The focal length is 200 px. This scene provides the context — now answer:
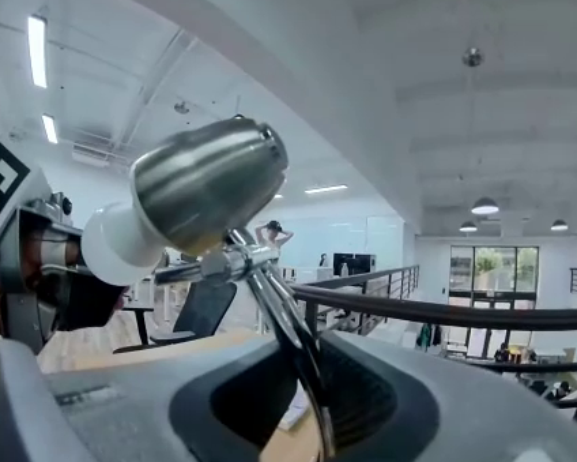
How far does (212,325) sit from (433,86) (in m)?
3.91

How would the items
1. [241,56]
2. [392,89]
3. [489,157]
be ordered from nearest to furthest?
[241,56], [392,89], [489,157]

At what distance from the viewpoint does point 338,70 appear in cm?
139.1

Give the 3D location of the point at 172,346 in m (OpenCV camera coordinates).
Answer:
(-0.522, 0.508, 0.792)

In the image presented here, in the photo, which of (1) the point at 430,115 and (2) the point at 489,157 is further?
(2) the point at 489,157

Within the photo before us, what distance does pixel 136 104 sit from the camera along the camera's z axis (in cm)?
280.4

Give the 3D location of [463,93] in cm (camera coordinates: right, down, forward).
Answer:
(260.3, -210.7, 209.6)

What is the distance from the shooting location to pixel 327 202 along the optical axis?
595.7 cm

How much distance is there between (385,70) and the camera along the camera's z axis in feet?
7.11

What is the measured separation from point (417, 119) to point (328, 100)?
2.88 meters

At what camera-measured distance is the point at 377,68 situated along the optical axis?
2160 millimetres

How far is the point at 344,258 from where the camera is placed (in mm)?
3880

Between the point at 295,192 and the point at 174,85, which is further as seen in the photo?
the point at 295,192

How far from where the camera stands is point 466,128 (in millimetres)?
2815

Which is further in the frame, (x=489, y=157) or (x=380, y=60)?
(x=489, y=157)

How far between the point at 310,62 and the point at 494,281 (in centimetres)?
774.1

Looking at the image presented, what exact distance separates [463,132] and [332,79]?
3580mm

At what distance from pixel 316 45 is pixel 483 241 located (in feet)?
23.15

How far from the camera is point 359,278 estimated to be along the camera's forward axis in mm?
1915

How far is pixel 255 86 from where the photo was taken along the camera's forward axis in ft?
9.20

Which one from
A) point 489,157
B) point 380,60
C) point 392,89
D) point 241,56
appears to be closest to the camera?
point 241,56

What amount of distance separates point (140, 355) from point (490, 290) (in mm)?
8146

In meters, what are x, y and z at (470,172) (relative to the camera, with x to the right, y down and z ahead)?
(4.701, -1.532, 4.050)
